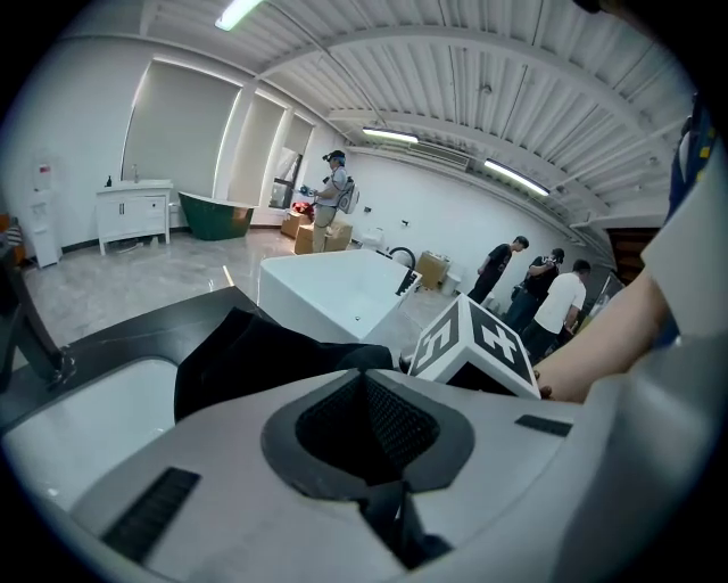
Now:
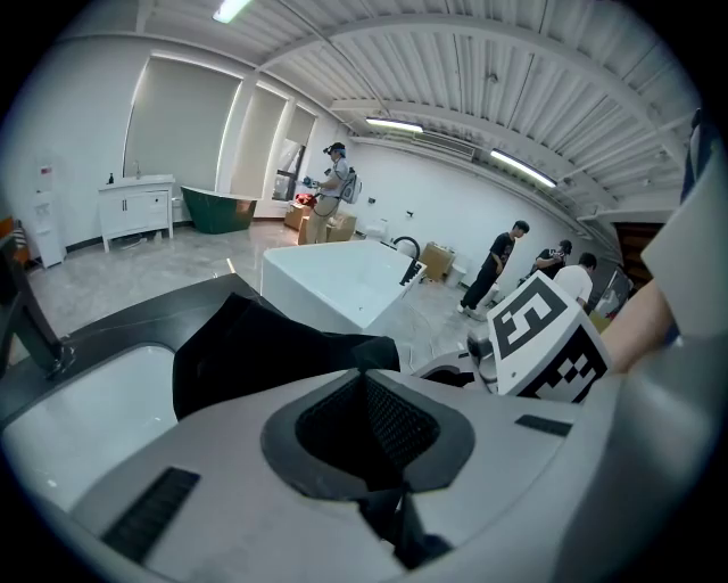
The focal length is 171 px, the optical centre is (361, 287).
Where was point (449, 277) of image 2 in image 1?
[445, 285]
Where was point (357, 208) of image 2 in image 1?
[354, 218]
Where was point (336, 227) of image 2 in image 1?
[332, 236]
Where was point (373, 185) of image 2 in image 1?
[369, 194]
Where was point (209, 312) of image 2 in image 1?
[211, 326]
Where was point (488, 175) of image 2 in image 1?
[482, 185]
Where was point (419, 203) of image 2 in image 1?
[414, 212]
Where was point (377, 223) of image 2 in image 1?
[372, 232]
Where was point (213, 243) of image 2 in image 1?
[209, 249]
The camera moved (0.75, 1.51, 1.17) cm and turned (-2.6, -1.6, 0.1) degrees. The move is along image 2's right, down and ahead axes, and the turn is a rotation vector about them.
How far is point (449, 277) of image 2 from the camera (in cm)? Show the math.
Same point in image 1: (445, 285)
Lens distortion: small
Without the rotation = (445, 285) rotated by (2.6, 1.6, -0.1) degrees = (451, 277)
Disparity in x = 451 − 449 = 2 px, too small to triangulate
Depth by eye ≈ 359.9 cm
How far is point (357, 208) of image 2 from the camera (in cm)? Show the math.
Same point in image 1: (354, 218)
Lens distortion: small
Without the rotation = (354, 218) rotated by (2.6, 1.6, -0.1) degrees = (359, 209)
Disparity in x = 359 − 357 = 2 px, too small to triangulate
Depth by eye ≈ 476.2 cm
